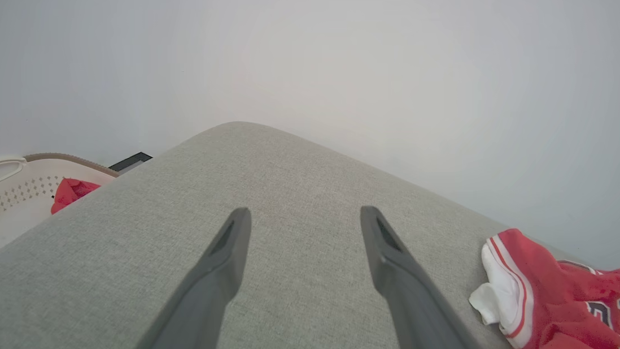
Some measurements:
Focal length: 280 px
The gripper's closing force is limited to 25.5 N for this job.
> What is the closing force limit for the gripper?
25.5 N
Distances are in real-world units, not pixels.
> how far apart pixel (304, 106) and pixel (500, 133)
Reply in plain English.
That's roughly 412 millimetres.
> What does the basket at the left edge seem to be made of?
It looks like it is made of plastic.
> what's the real distance the garment at (570, 313) to pixel (593, 143)
Reply in plain English.
494 millimetres or so.
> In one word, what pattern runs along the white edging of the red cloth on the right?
Stripe
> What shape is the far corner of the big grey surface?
Smoothly rounded
> Quick one: pixel (12, 163) nearer the lens than the garment at (570, 313)? Reply YES or NO.
NO.
> Tell me the distance from the camera to pixel (480, 32). Reply in plain English.
Pixel (480, 32) sits about 476 millimetres away.
